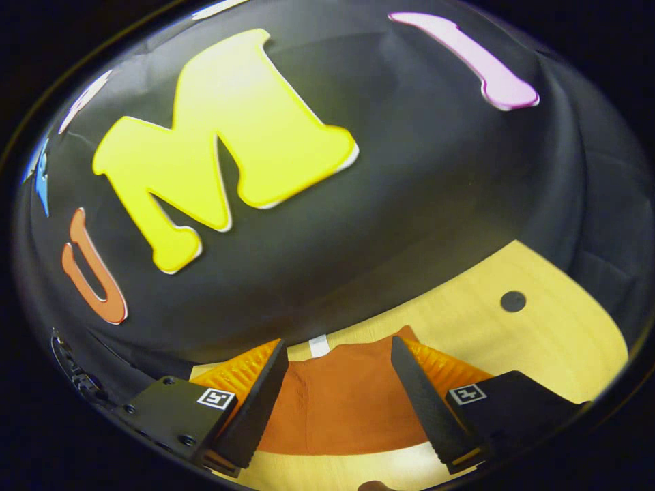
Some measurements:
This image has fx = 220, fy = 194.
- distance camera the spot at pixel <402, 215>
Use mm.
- It's about 325 mm away.
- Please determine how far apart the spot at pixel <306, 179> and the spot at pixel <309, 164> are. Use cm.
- Roughly 2.2 cm in a straight line.
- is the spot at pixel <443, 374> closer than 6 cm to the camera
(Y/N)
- N
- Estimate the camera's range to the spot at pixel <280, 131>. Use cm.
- It's about 24.5 cm away.
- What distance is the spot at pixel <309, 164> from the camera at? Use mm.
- Roughly 270 mm from the viewpoint.
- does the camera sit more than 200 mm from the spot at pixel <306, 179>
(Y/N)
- Y
